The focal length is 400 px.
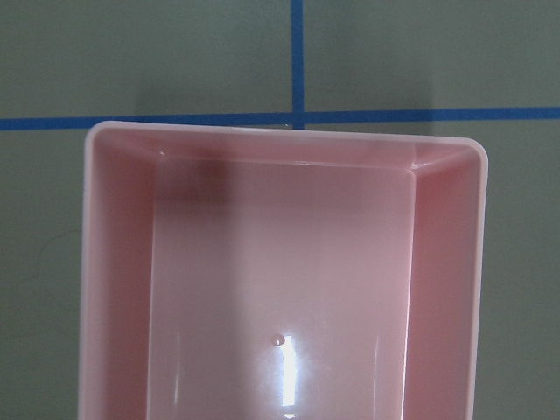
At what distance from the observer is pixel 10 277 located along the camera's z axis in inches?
14.03

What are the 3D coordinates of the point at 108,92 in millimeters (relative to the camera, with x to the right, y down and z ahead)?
(-149, -101, 349)

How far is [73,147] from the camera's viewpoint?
351 mm

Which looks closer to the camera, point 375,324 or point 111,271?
point 111,271

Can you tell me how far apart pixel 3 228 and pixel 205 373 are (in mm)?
218

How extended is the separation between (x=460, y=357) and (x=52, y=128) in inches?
14.43

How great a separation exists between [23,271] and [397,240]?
0.328 m

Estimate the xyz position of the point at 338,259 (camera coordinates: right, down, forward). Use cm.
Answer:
(4.9, 4.3, 34.6)

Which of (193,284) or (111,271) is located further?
(193,284)

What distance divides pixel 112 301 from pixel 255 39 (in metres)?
0.238

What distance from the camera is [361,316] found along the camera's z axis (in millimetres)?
347

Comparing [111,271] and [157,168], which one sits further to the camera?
[157,168]

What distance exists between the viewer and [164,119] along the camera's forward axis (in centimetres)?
34.9

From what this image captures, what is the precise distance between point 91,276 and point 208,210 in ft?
0.379

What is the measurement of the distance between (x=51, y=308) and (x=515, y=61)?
45.4 cm

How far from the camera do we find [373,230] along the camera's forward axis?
13.56 inches

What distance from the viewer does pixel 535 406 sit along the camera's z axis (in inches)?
13.80

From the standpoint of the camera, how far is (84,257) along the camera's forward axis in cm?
25.0

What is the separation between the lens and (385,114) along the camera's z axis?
34.5 centimetres

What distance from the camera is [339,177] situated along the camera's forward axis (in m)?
0.343

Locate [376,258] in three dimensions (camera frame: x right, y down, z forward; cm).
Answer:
(8.2, 4.3, 34.5)
